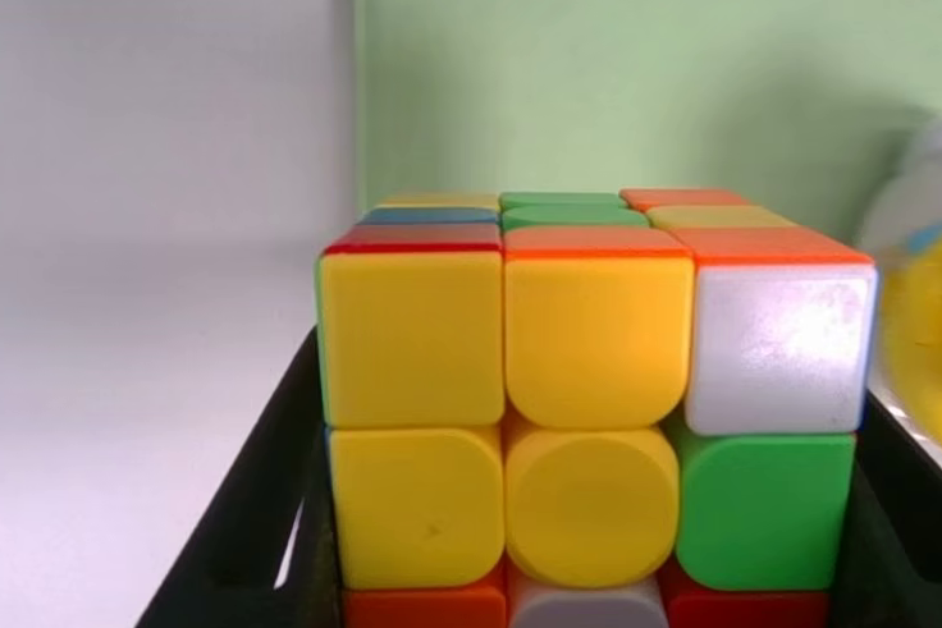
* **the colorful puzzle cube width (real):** 0.8 inches
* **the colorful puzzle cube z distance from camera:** 3.9 inches
